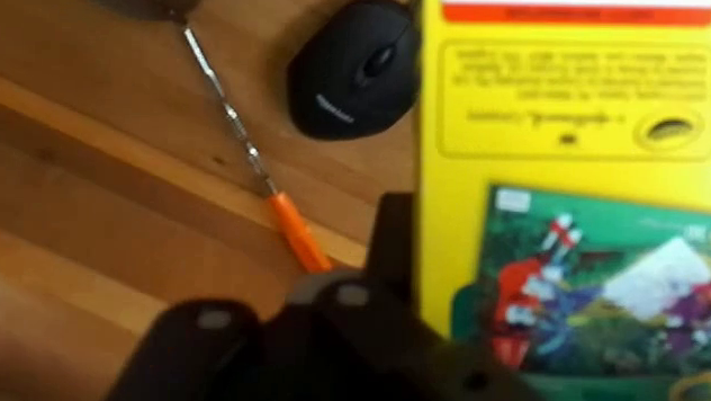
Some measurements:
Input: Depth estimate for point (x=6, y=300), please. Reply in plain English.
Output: The range from the camera to point (x=6, y=300) is 39.9 centimeters.
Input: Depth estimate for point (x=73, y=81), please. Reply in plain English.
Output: The range from the camera to point (x=73, y=81) is 52.1 centimeters.
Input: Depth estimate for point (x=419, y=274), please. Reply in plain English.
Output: The range from the camera to point (x=419, y=274) is 12.3 centimeters.
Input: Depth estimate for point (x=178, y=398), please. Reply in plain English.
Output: The range from the camera to point (x=178, y=398) is 10.1 centimeters.
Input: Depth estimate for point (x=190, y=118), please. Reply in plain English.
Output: The range from the camera to point (x=190, y=118) is 50.6 centimeters.
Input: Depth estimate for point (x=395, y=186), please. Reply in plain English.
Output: The range from the camera to point (x=395, y=186) is 48.6 centimeters.
